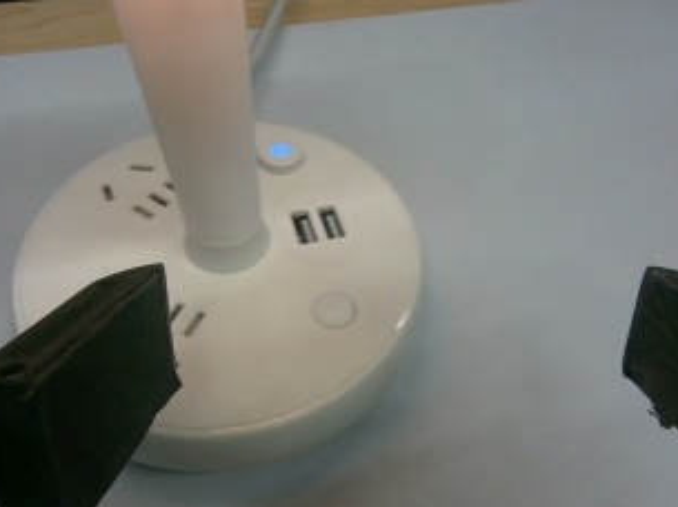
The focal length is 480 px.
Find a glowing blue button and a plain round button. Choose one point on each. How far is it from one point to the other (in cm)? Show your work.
Glowing blue button: at (281, 154), depth ≈ 16.3 cm
Plain round button: at (332, 307), depth ≈ 13.3 cm
Offset in the image plane ≈ 5.3 cm
Depth offset = 16.3 − 13.3 = 3.0 cm
Straight-line distance = √(offset in the image plane² + depth offset²) = √(5.3² + 3.0²) = 6.1 cm
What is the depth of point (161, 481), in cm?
12.9
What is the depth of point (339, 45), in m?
0.268
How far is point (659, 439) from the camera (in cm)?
15.0
